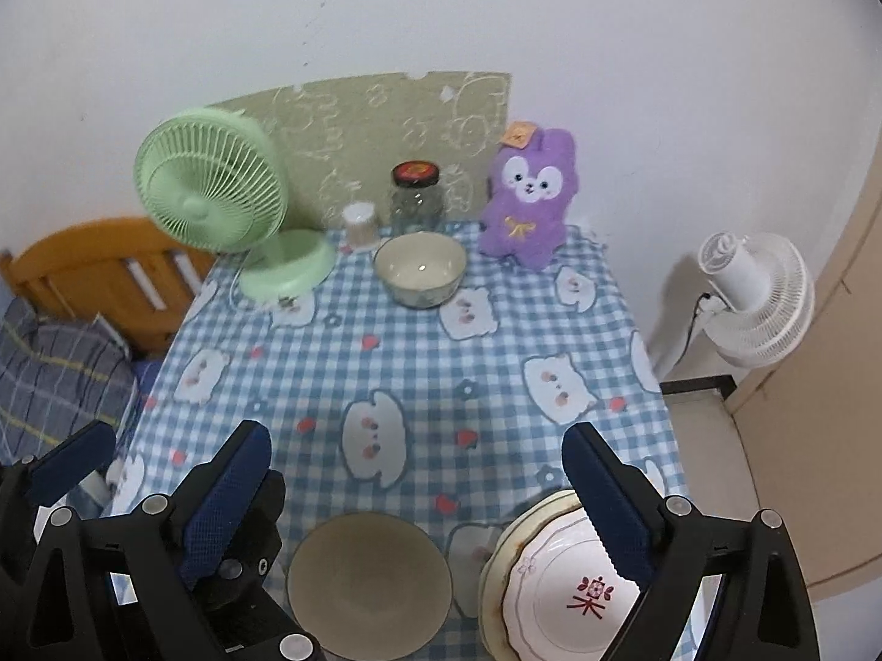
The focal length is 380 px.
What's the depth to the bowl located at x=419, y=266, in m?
0.542 m
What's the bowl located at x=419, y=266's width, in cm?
12.1 cm
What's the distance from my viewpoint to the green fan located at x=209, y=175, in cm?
34.8 cm
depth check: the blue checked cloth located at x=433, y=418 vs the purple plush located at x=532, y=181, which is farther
the purple plush
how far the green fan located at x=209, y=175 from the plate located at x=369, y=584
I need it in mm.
435 mm
